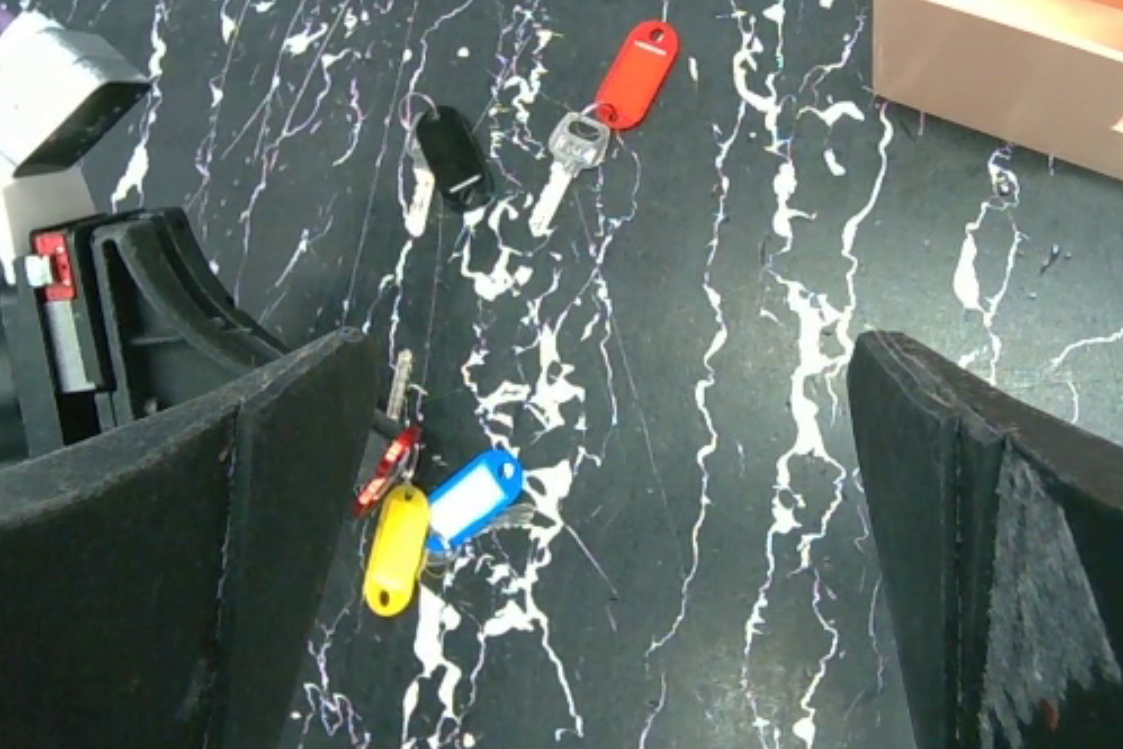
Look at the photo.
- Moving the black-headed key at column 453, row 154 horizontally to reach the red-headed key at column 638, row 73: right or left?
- Right
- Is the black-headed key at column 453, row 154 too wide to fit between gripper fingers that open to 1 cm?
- Yes
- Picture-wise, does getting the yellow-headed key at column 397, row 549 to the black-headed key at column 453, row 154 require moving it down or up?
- Up
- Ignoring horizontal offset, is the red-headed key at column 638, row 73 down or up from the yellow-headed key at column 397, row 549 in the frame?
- Up
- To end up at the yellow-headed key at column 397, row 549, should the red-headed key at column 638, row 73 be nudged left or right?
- Left
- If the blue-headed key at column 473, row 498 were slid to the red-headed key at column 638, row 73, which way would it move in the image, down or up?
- Up
